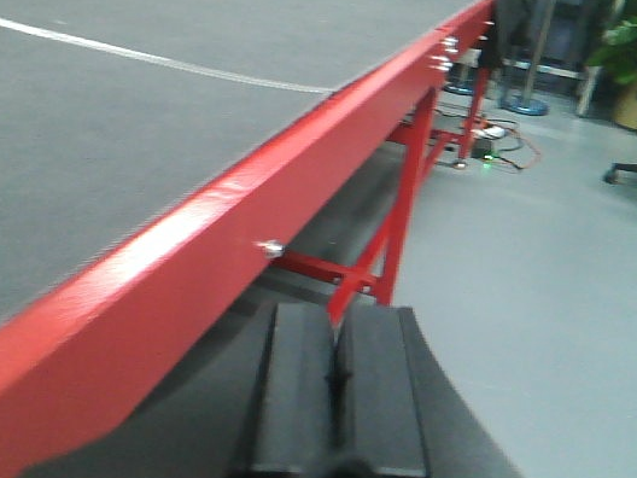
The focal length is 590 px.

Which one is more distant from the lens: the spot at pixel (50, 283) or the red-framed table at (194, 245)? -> The red-framed table at (194, 245)
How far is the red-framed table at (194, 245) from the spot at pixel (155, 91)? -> Roughly 31.5 cm
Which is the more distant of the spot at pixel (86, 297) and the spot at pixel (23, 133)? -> The spot at pixel (23, 133)
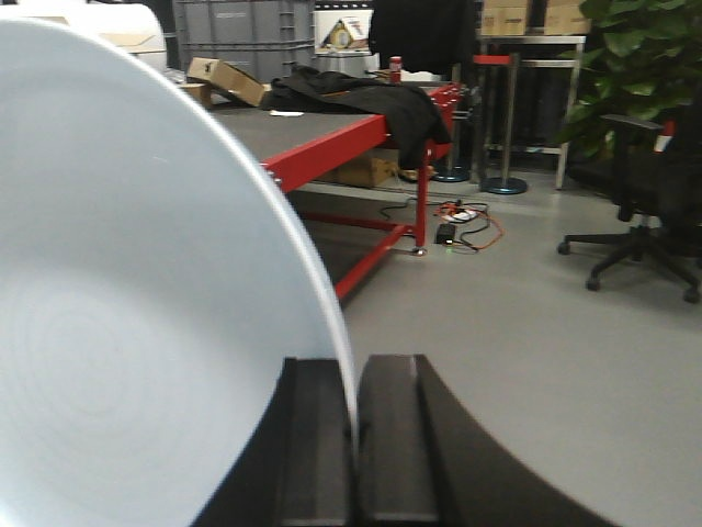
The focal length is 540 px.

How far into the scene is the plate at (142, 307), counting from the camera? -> Roughly 14.7 cm
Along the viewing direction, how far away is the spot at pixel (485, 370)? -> Roughly 185.5 cm
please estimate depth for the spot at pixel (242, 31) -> Roughly 255.5 cm
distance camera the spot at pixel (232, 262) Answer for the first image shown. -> Roughly 43.2 cm
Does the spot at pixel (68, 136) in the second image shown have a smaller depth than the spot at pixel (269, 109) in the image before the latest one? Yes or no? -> Yes
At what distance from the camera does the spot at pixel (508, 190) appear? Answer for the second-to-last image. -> Roughly 275.9 cm
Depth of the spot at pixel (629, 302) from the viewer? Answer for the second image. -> Roughly 227.7 cm
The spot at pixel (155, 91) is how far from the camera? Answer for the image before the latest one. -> Roughly 62.3 cm
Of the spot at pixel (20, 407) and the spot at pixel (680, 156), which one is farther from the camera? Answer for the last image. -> The spot at pixel (680, 156)
